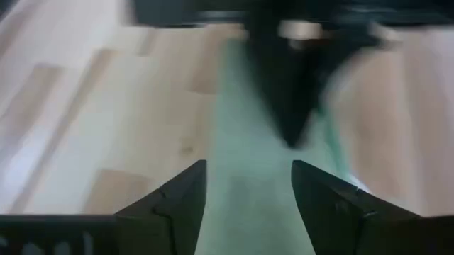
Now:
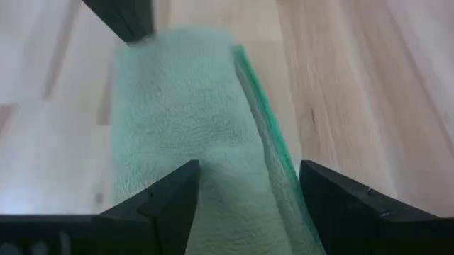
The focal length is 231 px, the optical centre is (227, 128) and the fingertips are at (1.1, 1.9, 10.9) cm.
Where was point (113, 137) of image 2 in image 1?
[207, 106]
